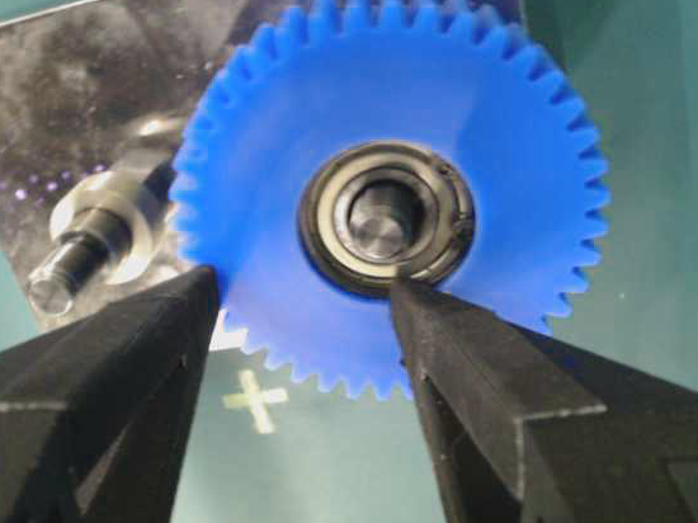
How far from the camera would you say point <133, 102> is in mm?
The camera is 209 millimetres from point <133, 102>.
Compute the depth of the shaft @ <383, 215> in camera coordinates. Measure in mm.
I'd estimate 159 millimetres.
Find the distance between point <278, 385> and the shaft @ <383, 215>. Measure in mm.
approx 129 millimetres
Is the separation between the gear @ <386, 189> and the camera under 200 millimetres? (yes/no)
yes
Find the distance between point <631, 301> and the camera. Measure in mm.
Looks like 248 millimetres.
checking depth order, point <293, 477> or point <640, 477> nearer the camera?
point <640, 477>
